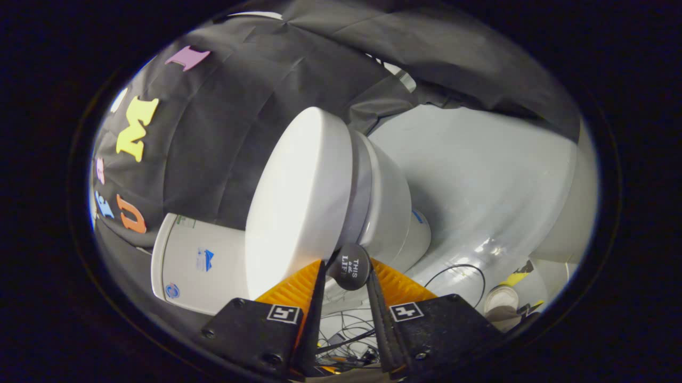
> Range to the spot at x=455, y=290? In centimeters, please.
34.5 cm
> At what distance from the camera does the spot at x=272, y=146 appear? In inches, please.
34.9 in
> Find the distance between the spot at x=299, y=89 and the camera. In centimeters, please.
72.6 cm
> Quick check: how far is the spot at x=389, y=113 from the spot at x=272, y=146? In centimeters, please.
70.8 cm
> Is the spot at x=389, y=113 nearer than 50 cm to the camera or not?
no
